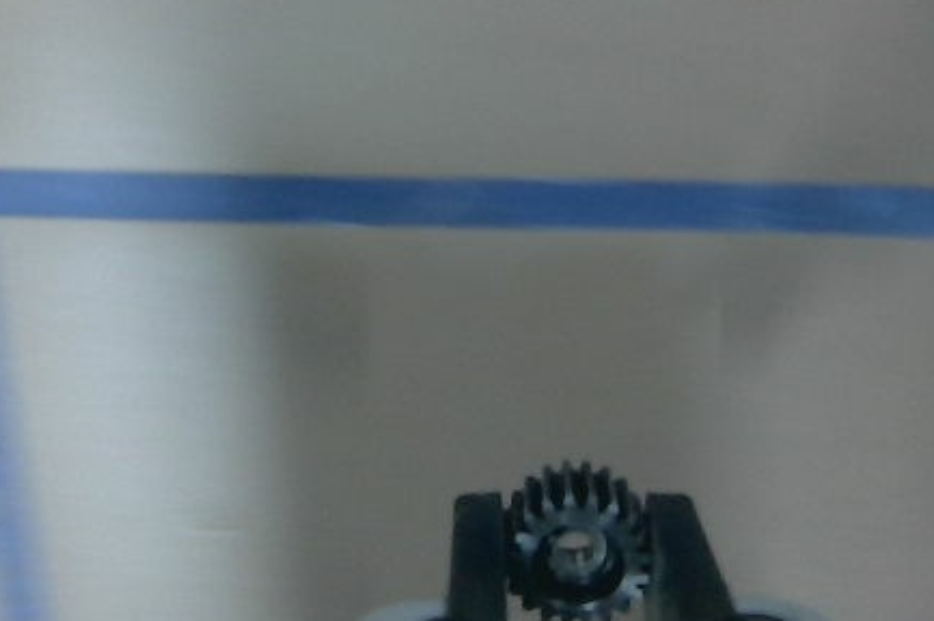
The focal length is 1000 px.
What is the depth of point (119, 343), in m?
0.218
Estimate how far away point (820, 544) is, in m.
0.218
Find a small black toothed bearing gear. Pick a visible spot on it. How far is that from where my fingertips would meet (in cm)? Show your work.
Where the fingertips would meet: at (573, 556), depth ≈ 16.0 cm
Small black toothed bearing gear: at (579, 529), depth ≈ 14.4 cm
Ahead = object depth - fingertip depth = 14.4 - 16.0 = -1.6 cm
Right of the fingertips ≈ 0.0 cm
Down from the fingertips ≈ -1.0 cm
Total distance = √(ahead² + right² + down²) = √((-1.6)² + 0.0² + (-1.0)²) = 1.9 cm
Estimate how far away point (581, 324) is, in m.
0.210
